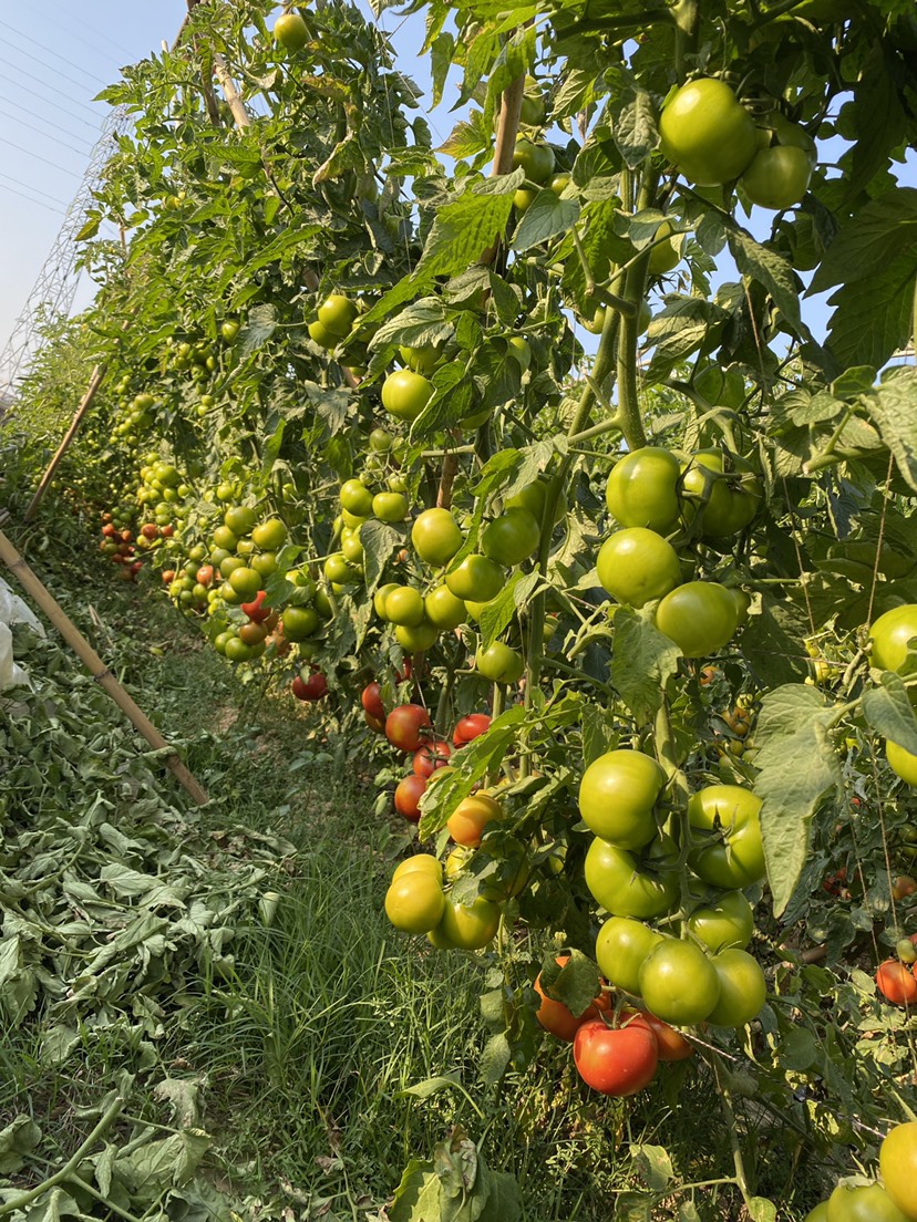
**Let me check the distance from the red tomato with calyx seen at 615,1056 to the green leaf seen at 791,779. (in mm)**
394

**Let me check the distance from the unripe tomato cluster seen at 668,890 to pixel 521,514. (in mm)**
345

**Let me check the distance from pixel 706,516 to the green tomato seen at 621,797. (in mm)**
220

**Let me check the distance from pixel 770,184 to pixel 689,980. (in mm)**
520

